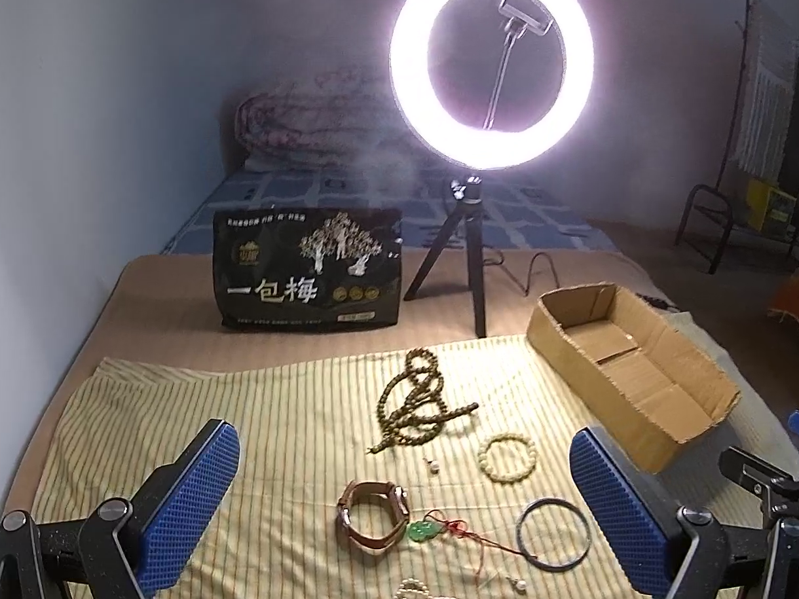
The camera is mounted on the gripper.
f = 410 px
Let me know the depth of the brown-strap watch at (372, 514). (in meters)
0.308m
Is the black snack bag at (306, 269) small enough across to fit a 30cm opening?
yes
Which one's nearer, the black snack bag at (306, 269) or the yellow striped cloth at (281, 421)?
the yellow striped cloth
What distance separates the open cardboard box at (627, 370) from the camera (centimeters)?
46.4cm
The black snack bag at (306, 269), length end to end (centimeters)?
23.5cm
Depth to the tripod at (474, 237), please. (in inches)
19.5in
